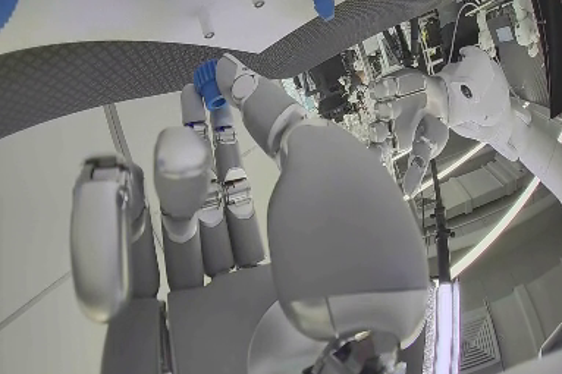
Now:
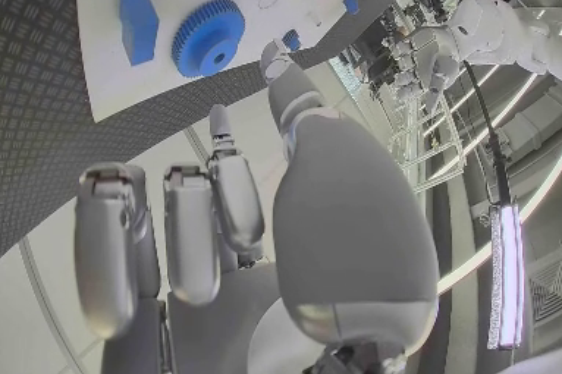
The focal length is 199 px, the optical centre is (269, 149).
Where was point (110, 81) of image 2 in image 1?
out of view
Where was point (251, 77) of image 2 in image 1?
[148, 66]
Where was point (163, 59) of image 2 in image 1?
out of view
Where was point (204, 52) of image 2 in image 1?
out of view
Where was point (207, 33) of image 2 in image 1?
out of view
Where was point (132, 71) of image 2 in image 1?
out of view
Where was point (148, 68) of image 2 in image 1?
out of view
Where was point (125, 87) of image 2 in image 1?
out of view
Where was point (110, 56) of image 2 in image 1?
out of view
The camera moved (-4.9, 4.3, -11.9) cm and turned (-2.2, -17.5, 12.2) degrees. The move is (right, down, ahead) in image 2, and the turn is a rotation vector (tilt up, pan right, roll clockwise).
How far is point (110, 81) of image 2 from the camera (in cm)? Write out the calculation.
Match in image 1: out of view, so can't triangulate
Depth ≈ 10.4 cm
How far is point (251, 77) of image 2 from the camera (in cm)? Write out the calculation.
Match in image 1: (148, 66)
Lens distortion: too large to triangulate
Depth ≈ 32.3 cm
